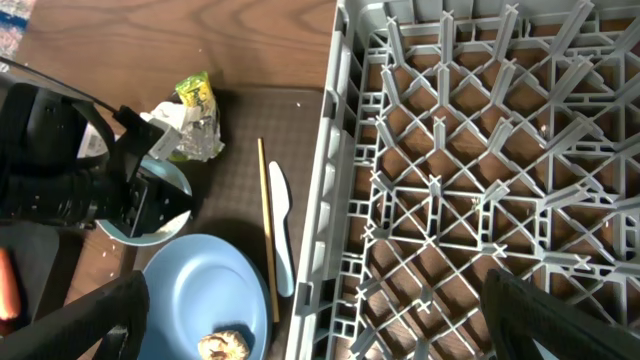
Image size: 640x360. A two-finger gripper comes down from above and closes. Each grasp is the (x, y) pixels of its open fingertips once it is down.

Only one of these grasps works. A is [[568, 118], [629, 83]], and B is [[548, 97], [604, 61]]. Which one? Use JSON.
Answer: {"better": "B", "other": "misses"}

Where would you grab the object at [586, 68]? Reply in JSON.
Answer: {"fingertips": [[544, 96], [602, 56]]}

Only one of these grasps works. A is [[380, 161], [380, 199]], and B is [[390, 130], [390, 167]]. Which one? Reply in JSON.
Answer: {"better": "A", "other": "misses"}

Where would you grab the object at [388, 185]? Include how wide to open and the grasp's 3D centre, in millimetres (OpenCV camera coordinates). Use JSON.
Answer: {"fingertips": [[367, 192], [392, 167]], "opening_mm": 35, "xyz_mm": [64, 1, 327]}

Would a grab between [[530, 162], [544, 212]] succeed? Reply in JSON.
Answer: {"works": false, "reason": "slips"}

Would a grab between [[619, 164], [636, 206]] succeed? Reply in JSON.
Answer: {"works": false, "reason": "misses"}

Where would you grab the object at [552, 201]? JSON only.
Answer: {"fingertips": [[567, 175], [583, 215]]}

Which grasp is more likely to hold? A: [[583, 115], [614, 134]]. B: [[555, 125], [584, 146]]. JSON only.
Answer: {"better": "B", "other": "misses"}

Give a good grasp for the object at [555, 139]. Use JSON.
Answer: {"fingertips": [[555, 116], [586, 153]]}

